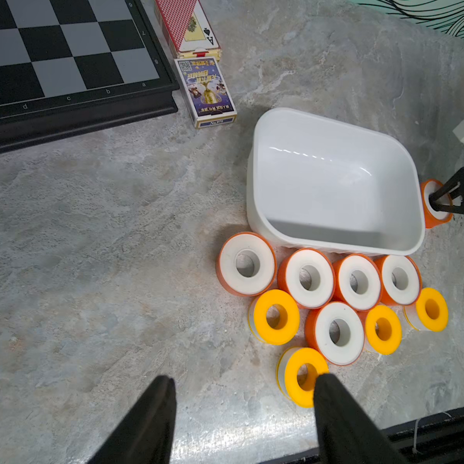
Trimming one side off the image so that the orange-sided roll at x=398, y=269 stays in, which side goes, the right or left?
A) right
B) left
B) left
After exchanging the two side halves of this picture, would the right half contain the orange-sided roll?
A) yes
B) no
B) no
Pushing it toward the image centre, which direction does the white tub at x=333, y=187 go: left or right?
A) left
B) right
A) left
